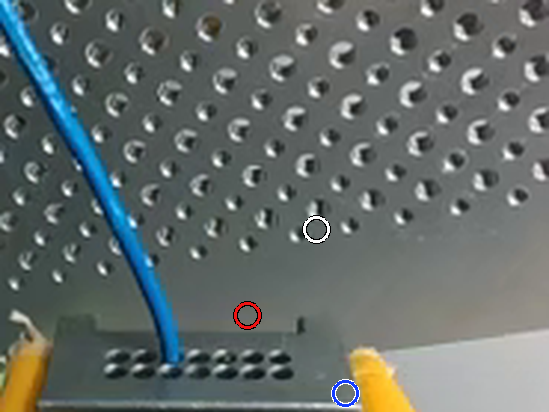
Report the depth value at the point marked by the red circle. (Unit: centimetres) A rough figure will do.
37 centimeters
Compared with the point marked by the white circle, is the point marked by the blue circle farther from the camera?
No
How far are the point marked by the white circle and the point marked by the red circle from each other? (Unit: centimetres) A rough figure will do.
5 centimeters
